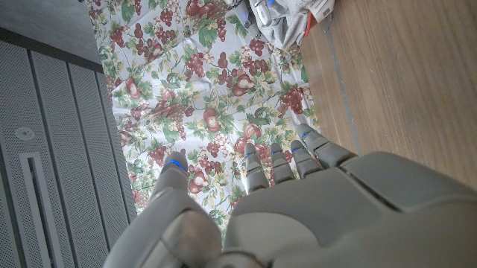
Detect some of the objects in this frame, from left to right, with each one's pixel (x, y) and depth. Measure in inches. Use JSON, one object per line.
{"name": "gray perforated panel", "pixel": [86, 90], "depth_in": 52.4}
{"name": "gray perforated panel", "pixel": [88, 236], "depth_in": 44.6}
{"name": "floral fruit tablecloth", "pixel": [186, 77], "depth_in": 27.7}

